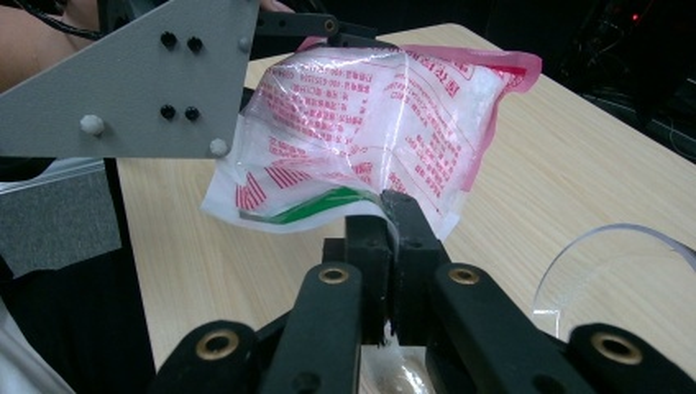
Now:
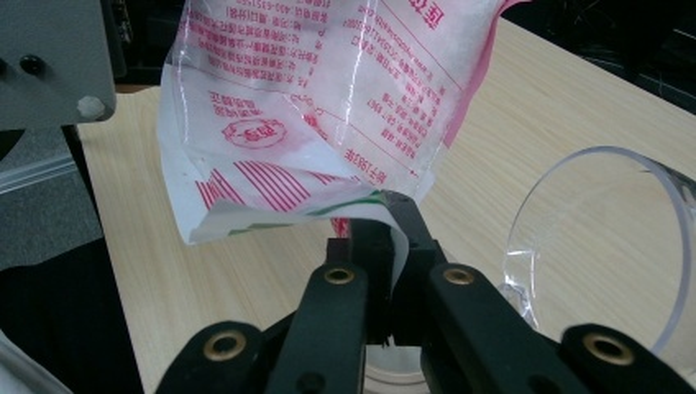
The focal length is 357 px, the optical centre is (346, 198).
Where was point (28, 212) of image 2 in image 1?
[42, 210]
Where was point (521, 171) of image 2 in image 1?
[537, 217]
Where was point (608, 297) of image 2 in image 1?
hidden
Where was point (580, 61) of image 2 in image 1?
[597, 111]
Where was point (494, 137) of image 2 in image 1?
[513, 180]
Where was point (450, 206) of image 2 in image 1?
[468, 246]
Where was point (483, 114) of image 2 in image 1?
[502, 156]
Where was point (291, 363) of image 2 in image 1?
on the gripper
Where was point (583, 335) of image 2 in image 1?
on the gripper
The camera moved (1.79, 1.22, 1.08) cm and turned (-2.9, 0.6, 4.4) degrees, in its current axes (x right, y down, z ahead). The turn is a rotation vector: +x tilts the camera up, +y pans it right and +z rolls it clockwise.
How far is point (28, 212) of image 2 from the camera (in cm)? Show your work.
In image 1: (42, 210)
Lens distortion: small
Without the rotation = (42, 210) rotated by (2.9, -0.6, -4.4) degrees = (37, 216)
Shift in x = 37 - 28 = 9 px, too small to triangulate
Depth by eye ≈ 106.1 cm
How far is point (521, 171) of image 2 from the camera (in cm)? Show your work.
In image 1: (537, 217)
Lens distortion: small
Without the rotation = (537, 217) rotated by (2.9, -0.6, -4.4) degrees = (532, 184)
Shift in y = 184 - 171 = 13 px
Pixels from centre = 184 - 198 = -14 px
Depth = (focal length * move down - pixels from centre * move ahead) / shift = (357 * 1.22 - (-14) * 1.08) / 13 = (435.54 - (-15.12)) / 13 = 450.66 / 13 = 34.7 cm
